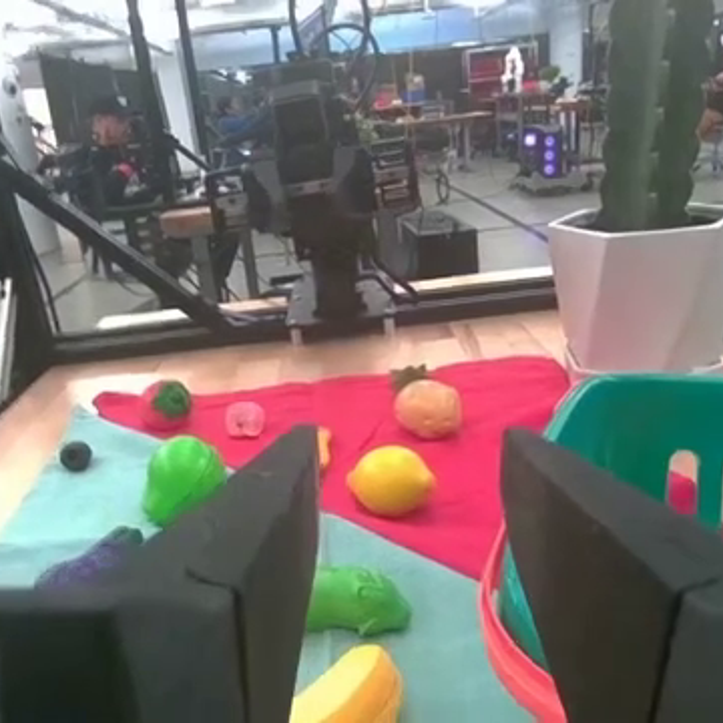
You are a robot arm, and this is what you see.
Is the width of the yellow lemon at (388, 480) above 0.02 m? (Y/N)
Y

Which is nearer to the camera, would you say: the yellow lemon at (388, 480) or the banana at (352, 693)?
banana

